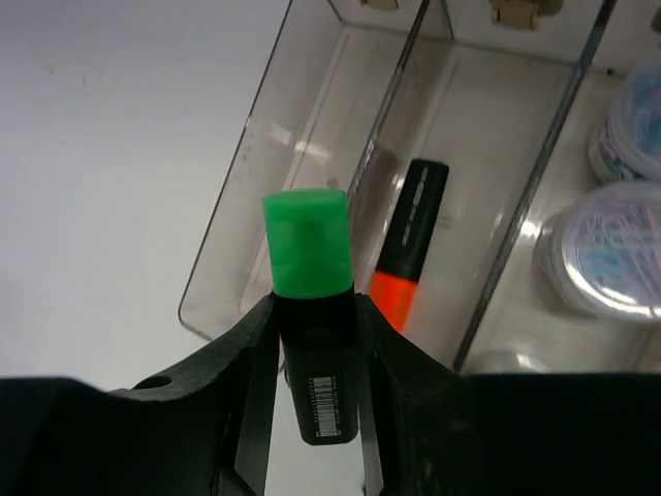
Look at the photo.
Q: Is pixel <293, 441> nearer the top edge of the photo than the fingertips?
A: no
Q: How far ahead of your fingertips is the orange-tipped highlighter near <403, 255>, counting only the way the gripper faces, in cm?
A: 7.1 cm
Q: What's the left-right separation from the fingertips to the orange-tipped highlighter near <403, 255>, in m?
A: right 0.047 m
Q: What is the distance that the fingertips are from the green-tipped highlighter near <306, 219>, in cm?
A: 4.2 cm
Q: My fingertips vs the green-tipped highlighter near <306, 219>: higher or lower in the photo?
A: lower
